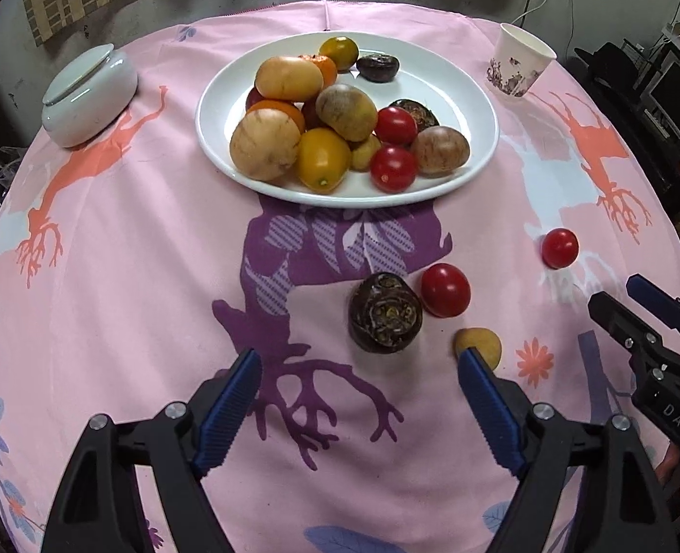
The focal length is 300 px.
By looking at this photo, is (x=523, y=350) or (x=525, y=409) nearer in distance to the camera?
(x=525, y=409)

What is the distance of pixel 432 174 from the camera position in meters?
0.20

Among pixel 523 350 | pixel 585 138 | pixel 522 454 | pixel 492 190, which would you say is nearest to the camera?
pixel 522 454

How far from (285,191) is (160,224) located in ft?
0.34

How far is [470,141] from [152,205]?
26.0cm

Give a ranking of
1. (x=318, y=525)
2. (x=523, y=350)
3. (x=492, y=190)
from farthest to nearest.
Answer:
(x=492, y=190) → (x=523, y=350) → (x=318, y=525)

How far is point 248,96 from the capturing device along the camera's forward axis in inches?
7.84

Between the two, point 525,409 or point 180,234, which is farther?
point 180,234

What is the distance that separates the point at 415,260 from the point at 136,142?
277mm

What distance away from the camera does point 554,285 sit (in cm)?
18.5

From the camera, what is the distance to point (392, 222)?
19.7cm

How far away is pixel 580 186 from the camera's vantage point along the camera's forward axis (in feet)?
0.72

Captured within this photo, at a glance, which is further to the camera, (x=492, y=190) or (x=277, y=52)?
(x=277, y=52)

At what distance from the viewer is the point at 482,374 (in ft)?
0.31

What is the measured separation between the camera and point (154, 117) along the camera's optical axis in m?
0.23

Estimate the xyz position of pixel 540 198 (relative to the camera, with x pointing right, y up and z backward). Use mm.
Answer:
(175, 68, -214)

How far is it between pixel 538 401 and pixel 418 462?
91 mm

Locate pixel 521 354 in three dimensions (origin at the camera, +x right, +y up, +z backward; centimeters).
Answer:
(11.9, -5.2, -16.7)

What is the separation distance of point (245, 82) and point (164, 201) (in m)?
0.14

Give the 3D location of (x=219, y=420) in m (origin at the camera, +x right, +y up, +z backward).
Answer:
(-0.037, -0.044, -0.079)

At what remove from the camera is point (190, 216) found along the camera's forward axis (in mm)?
192

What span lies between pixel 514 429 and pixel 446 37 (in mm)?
468

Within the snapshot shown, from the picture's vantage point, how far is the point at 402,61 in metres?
0.26
